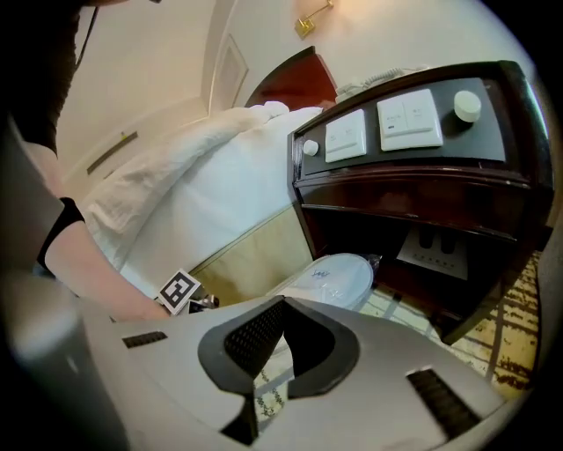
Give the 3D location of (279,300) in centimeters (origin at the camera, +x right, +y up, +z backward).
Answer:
(-0.2, -5.7, -9.6)

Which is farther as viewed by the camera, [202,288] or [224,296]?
[224,296]

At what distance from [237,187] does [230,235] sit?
0.136 metres

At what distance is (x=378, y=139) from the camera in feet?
0.512

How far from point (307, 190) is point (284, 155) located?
0.160 meters

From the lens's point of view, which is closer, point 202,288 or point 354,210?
point 202,288

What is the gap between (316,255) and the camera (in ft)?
1.546

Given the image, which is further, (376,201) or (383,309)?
(383,309)

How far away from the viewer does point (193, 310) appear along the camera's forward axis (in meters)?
0.157

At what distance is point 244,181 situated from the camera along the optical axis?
1.151 ft

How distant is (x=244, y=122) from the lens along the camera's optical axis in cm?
33.0

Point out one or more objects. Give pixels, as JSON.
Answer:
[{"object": "wrapped slipper", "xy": [339, 277]}]

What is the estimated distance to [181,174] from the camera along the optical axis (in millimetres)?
249

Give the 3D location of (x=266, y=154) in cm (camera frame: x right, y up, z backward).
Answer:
(-4.9, 22.0, -36.5)

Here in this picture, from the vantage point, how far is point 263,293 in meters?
0.456

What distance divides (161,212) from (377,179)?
0.439 m

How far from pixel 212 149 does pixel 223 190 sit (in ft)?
0.366

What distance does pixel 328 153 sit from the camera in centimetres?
23.9
